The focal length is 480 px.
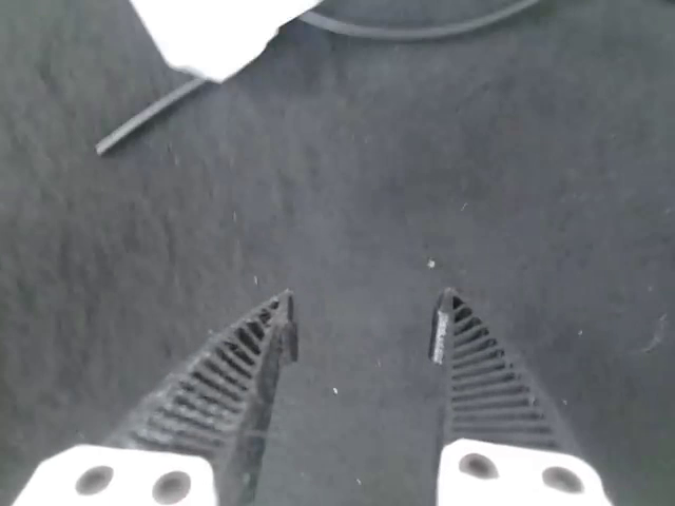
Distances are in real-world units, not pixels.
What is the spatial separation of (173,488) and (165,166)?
117mm

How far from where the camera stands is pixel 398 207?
0.541 ft

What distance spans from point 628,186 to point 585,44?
0.048 metres

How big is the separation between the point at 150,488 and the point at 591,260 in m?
0.152

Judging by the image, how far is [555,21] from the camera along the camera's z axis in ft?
0.506

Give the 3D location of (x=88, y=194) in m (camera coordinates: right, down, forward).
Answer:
(-0.085, -0.018, 0.169)

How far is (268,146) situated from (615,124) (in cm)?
11.5

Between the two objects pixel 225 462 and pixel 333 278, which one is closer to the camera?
pixel 225 462

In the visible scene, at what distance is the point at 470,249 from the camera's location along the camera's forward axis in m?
0.166

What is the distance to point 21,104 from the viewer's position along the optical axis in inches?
6.50

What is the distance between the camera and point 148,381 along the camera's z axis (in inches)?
7.01

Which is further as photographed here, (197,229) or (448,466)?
(197,229)

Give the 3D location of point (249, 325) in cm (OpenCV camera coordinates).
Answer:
(-2.0, 1.9, 11.5)

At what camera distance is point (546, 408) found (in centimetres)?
8.9

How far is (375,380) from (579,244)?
3.35 inches

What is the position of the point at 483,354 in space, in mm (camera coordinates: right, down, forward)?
(33, 23, 103)

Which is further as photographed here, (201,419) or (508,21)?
(508,21)

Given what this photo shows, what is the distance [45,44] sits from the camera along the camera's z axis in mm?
162

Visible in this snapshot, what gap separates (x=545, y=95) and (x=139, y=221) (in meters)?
0.144

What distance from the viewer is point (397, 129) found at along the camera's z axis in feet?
0.529

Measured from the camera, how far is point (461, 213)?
164 mm
